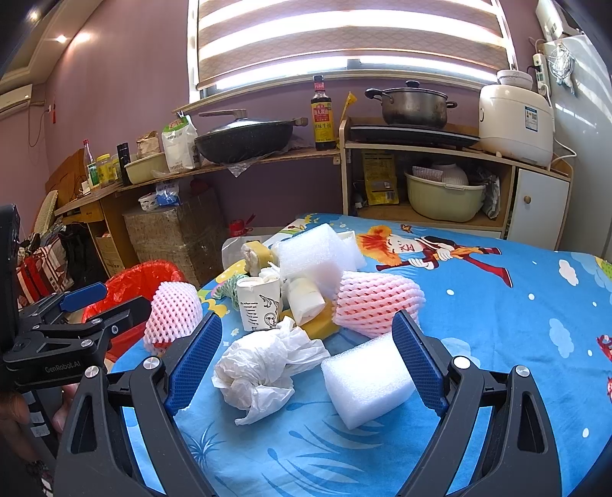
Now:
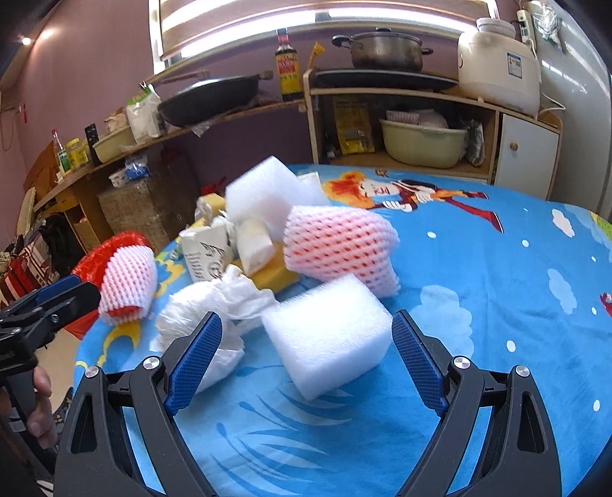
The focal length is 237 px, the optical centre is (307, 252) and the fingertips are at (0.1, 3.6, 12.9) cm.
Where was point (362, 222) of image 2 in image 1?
[400, 289]
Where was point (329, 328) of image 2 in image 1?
[376, 374]
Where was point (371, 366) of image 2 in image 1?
[400, 403]
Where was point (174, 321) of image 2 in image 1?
[244, 365]
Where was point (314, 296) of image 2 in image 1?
[364, 349]
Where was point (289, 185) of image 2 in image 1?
[338, 250]
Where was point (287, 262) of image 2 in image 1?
[337, 318]
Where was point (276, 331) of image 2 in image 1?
[335, 376]
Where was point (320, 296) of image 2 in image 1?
[368, 349]
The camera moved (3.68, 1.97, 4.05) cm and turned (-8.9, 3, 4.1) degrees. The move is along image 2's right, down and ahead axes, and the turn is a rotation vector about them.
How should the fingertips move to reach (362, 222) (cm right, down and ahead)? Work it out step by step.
In image 1: (400, 289)
Lens distortion: too large to triangulate
Depth by eye: about 18.9 cm
Right of the camera: about 4.5 cm
Down from the camera: about -2.5 cm
From the fingertips = (right, down, depth) - fingertips = (4.5, -2.5, 18.9) - (0.1, 3.6, 12.9) = (4.4, -6.1, 6.0) cm
Between the fingers? no
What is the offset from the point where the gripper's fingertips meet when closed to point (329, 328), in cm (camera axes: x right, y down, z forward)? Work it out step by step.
In image 1: (376, 374)
Lens distortion: too large to triangulate
Depth by eye: about 13.1 cm
Right of the camera: about 1.2 cm
Down from the camera: about 4.4 cm
From the fingertips = (right, down, depth) - fingertips = (1.2, 4.4, 13.1) - (0.1, 3.6, 12.9) = (1.1, 0.8, 0.2) cm
Between the fingers? yes
